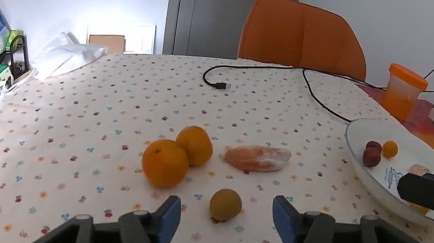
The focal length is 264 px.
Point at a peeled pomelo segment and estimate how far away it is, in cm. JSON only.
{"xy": [254, 158], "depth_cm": 26.2}
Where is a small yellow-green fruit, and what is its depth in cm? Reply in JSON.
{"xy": [225, 204], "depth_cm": 20.4}
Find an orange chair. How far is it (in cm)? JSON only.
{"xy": [302, 38], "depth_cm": 80.7}
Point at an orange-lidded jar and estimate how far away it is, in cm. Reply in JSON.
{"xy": [404, 91], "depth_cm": 47.6}
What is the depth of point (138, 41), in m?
1.563
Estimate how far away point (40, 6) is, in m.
1.211
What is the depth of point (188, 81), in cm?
42.4
